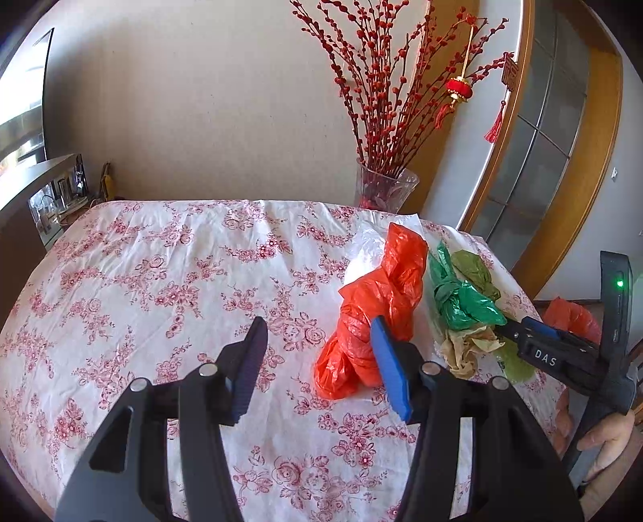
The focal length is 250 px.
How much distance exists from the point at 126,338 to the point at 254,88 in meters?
0.68

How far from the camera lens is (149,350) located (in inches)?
5.80

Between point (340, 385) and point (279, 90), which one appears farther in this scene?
point (279, 90)

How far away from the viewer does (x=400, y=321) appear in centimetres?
14.5

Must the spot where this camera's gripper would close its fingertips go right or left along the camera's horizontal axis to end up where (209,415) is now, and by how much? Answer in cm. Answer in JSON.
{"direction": "left", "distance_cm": 3.1}

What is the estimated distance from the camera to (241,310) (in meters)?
0.20

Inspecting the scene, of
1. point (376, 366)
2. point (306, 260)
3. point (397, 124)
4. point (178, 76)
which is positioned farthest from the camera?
point (178, 76)

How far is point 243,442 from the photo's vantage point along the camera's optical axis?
11.7cm

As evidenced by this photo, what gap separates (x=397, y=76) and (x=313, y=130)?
30.0cm

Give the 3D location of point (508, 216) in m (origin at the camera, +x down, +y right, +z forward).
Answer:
(-0.285, 1.166, 1.176)

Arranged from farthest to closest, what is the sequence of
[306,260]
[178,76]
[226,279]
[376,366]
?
1. [178,76]
2. [306,260]
3. [226,279]
4. [376,366]

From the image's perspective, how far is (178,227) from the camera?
0.26 meters

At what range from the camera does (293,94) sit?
0.57m

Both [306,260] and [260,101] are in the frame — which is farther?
[260,101]

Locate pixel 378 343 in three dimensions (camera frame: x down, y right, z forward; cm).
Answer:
(3.7, 2.7, 10.7)

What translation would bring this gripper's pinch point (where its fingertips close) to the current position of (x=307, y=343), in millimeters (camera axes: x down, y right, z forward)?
(29, -9, 57)

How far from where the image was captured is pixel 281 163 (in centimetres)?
70.9

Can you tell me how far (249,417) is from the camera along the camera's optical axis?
0.13 metres

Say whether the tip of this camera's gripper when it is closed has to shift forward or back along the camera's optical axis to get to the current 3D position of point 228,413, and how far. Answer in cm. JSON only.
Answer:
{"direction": "back", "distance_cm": 6.8}

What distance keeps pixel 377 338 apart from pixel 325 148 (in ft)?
2.25

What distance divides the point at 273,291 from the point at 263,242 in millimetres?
66

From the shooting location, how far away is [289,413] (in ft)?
0.46

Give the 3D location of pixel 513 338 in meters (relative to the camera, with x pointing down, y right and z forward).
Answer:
(0.071, 0.182, 0.170)

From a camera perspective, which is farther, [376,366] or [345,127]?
[345,127]

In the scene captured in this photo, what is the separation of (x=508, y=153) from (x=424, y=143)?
0.76 metres

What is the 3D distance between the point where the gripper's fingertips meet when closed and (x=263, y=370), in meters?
0.07

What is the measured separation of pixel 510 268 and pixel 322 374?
1.95 metres
